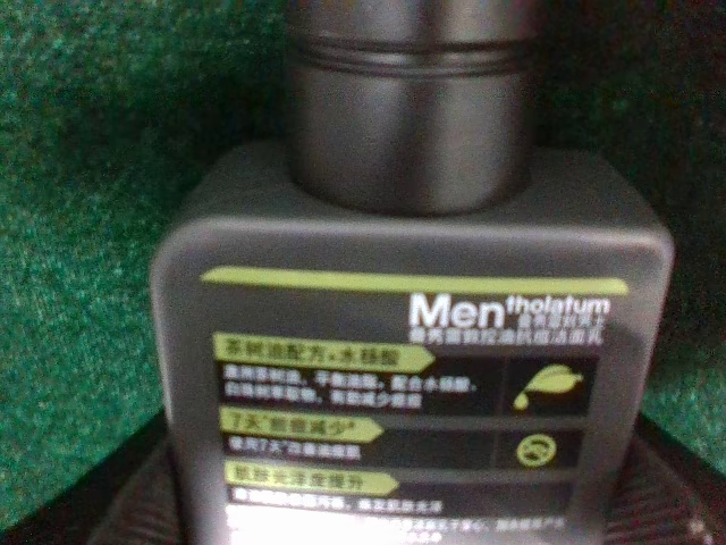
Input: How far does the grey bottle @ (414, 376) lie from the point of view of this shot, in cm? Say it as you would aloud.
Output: Eight centimetres
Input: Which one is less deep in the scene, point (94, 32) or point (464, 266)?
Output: Point (464, 266)
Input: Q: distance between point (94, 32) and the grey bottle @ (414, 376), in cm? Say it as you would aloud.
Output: Seven centimetres
